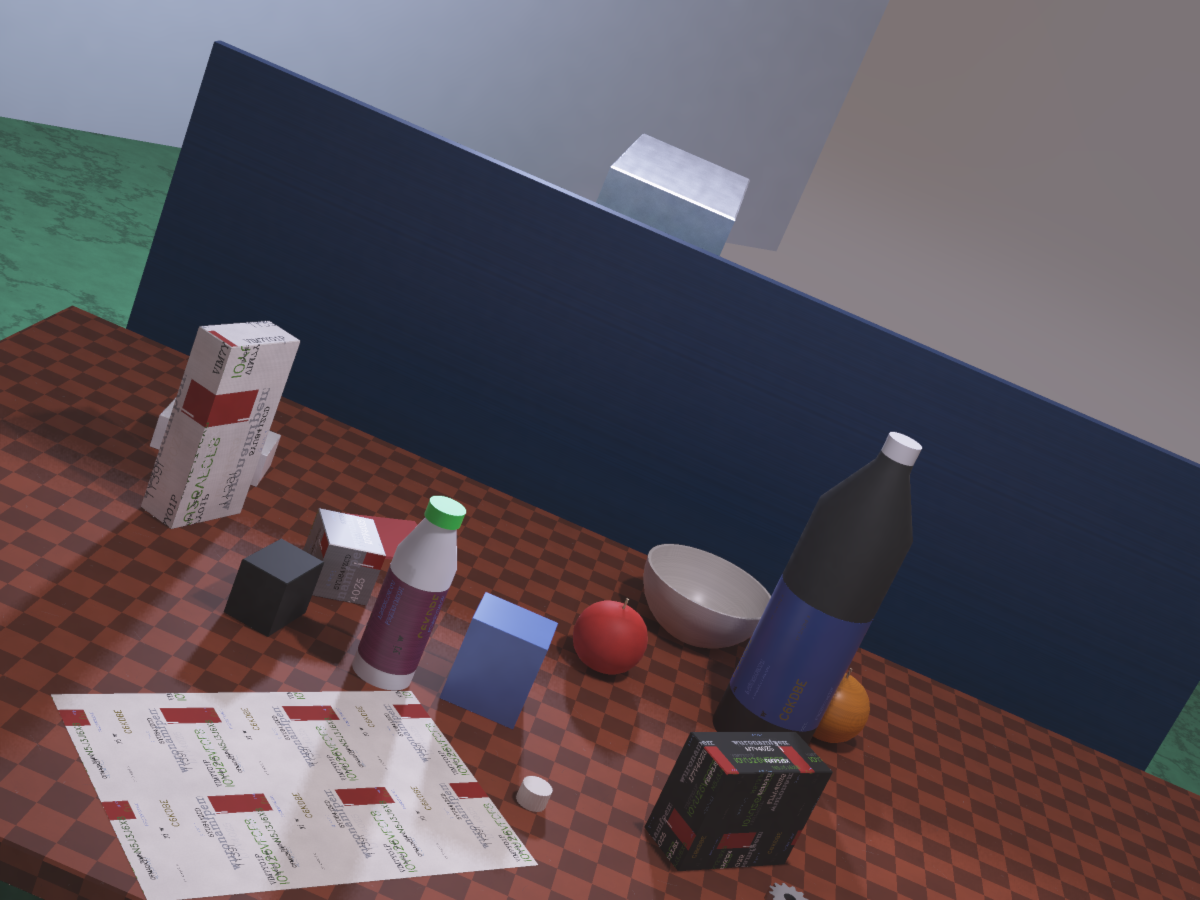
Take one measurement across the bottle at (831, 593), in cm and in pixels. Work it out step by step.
Real size: about 8.5 cm
Edge pixels: (784, 570), (874, 615)
Apparent size = sqrt((874 - 784)^2 + (615 - 570)^2) = 101 px
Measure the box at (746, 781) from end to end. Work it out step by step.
Real size: about 11.9 cm
Edge pixels: (702, 869), (771, 732)
Apparent size = sqrt((771 - 702)^2 + (869 - 732)^2) = 153 px
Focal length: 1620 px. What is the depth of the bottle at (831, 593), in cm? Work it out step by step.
Distance from the camera = focal length * real size / apparent size = 1620 * 8.5 / 101 = 136.3 cm
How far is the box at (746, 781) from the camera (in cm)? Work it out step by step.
Distance from the camera = focal length * real size / apparent size = 1620 * 11.9 / 153 = 126.0 cm
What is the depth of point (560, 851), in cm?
119.1
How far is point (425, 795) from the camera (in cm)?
118.8
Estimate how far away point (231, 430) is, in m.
1.397
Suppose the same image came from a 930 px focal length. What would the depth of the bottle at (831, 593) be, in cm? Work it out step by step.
Distance from the camera = focal length * real size / apparent size = 930 * 8.5 / 101 = 78.3 cm
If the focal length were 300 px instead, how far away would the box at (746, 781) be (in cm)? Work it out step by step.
Distance from the camera = focal length * real size / apparent size = 300 * 11.9 / 153 = 23.3 cm
